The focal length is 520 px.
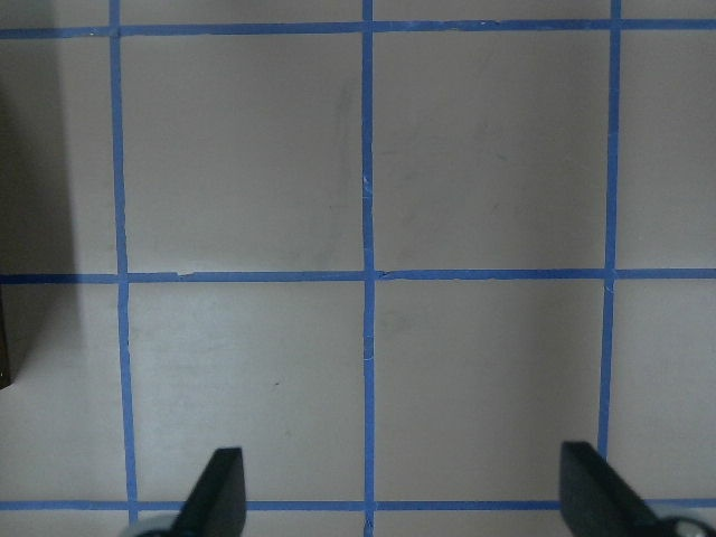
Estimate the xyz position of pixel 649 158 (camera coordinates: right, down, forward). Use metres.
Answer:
(0.277, -0.104, 0.503)

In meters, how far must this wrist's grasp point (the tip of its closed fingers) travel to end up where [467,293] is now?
0.368

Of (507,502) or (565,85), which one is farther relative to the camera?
(507,502)

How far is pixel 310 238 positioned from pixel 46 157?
0.271m

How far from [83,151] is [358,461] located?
1.355 feet

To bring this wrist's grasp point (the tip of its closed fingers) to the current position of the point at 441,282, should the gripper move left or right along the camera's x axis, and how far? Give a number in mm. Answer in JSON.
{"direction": "right", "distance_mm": 65}

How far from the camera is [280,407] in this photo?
1.723 feet

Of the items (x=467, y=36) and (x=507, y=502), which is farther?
(x=507, y=502)

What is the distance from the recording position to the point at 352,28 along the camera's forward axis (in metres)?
0.494

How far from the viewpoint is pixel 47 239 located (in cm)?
51.2

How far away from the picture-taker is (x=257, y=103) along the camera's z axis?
50.1cm

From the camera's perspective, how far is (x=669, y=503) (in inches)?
20.89

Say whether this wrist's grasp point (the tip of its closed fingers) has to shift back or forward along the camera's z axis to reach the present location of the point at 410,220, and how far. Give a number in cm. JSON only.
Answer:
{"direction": "forward", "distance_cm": 34.9}

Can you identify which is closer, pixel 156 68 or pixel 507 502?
pixel 156 68

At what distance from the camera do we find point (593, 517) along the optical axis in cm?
12.4

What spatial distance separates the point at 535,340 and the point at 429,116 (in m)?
0.245

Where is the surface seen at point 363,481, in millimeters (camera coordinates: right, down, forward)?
(-2, 222, 531)

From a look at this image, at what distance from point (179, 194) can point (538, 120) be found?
35.7cm

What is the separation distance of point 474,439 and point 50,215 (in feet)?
1.574

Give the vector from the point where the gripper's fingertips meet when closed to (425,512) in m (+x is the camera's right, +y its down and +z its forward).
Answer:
(0.052, 0.196, 0.373)

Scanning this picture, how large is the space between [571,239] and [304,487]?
1.205 feet

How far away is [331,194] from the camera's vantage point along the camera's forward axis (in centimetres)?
50.7

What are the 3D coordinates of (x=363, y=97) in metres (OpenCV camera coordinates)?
(-0.002, -0.162, 0.500)

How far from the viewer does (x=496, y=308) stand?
1.691ft

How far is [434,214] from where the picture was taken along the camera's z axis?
0.508 meters
